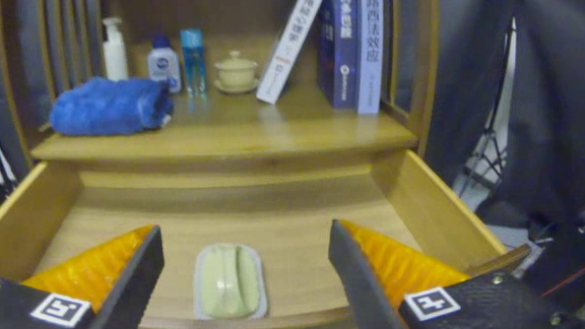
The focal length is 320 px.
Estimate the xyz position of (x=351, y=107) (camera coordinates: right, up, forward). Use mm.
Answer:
(93, 98, 493)

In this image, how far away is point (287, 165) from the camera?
46.3 centimetres

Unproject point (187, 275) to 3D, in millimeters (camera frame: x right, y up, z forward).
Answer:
(-104, -140, 314)

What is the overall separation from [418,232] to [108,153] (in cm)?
38.0

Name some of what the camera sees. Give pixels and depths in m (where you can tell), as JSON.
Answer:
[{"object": "saucer", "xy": [235, 91], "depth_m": 0.549}, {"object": "folded blue towel", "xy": [111, 106], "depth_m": 0.352}, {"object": "white pump bottle", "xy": [114, 50], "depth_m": 0.482}, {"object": "clear tray", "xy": [228, 282]}, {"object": "countertop", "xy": [240, 137], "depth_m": 0.392}]

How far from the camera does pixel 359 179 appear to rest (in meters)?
0.488

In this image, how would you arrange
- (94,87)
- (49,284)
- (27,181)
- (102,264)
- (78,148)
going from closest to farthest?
(49,284) → (102,264) → (27,181) → (78,148) → (94,87)

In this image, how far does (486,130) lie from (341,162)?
0.913 metres

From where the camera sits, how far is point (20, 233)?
24.9 cm

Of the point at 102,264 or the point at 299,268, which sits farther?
the point at 299,268

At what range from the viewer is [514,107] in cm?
94.9

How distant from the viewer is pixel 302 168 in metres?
0.471

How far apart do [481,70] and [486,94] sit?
120 millimetres

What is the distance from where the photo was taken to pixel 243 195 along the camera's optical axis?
448 mm

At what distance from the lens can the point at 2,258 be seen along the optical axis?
0.210 meters

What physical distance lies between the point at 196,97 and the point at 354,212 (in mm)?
363

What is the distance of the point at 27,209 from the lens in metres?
0.270

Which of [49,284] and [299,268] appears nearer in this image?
[49,284]
